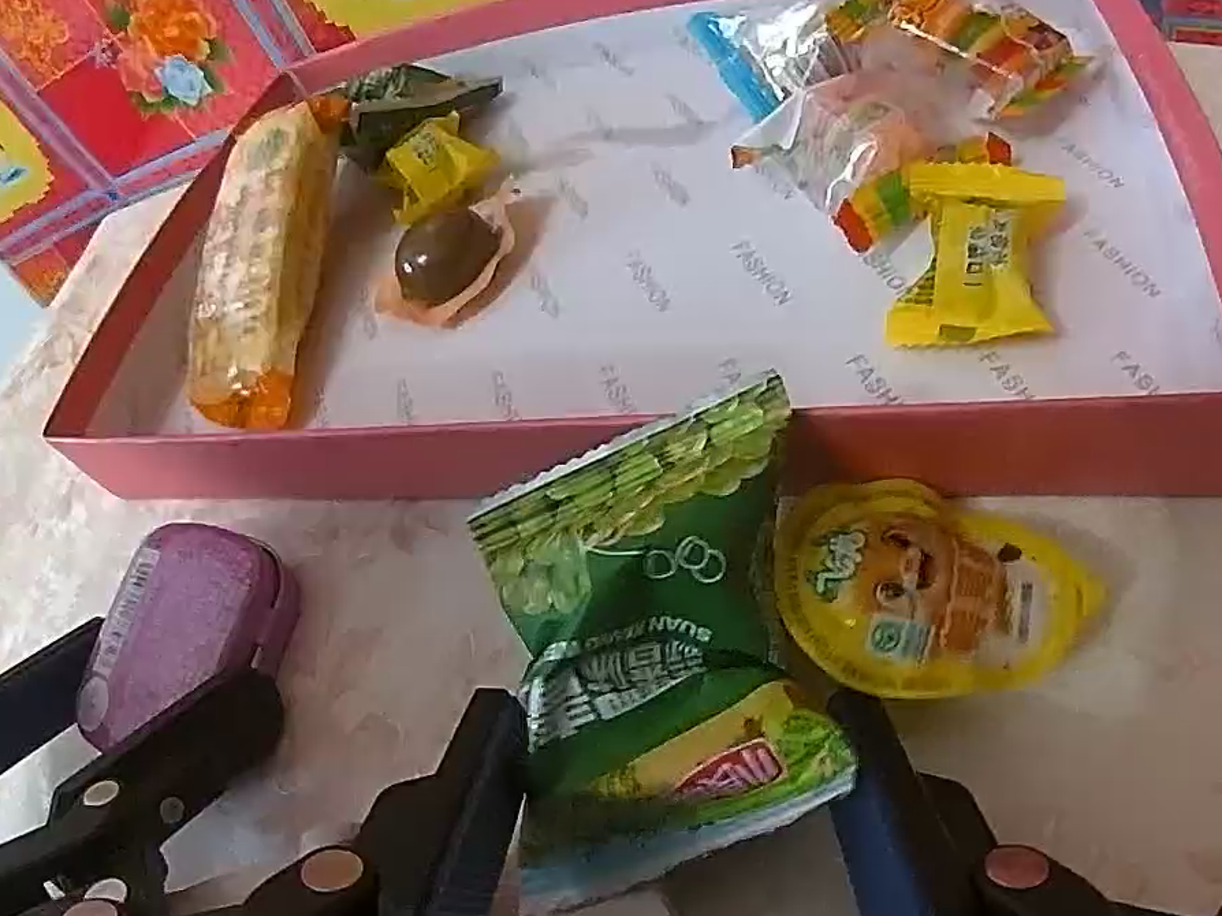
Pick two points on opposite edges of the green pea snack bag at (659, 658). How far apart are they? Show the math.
Physical span ≈ 6.0 cm
Endpoints: (619, 438), (696, 856)
Apparent span = sqrt((696 - 619)^2 + (856 - 438)^2) = 425 px
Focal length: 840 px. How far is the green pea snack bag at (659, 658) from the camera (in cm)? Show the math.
Depth = focal length * physical span / apparent span = 840 * 6.0 / 425 = 11.9 cm
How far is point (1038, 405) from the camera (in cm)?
11.2
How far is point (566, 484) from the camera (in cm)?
12.3
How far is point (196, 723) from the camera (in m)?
0.130
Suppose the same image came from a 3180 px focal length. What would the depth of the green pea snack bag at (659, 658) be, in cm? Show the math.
Depth = focal length * physical span / apparent span = 3180 * 6.0 / 425 = 44.9 cm
